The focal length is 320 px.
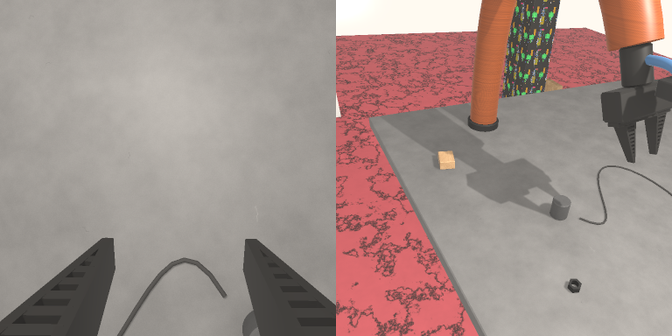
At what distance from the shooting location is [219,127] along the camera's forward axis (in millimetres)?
299

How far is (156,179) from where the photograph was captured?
302mm

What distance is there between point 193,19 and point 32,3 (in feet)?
0.566

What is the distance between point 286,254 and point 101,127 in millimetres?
210

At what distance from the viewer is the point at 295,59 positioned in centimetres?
29.6

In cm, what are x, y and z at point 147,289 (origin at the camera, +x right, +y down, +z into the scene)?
(-1.8, 11.0, 28.8)

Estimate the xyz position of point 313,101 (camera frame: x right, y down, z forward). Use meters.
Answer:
(0.135, -0.061, 0.289)

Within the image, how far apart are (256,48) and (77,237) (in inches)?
9.82

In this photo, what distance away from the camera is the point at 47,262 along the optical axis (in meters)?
0.307

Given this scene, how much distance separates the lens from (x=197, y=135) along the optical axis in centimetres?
30.1

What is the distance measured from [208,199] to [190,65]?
132 millimetres

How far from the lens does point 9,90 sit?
1.092 feet

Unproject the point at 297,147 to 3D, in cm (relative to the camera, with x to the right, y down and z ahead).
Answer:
(11.8, -1.9, 28.7)

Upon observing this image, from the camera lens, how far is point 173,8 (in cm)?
31.8

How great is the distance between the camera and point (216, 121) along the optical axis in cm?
30.0

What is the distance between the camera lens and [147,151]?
0.306 metres
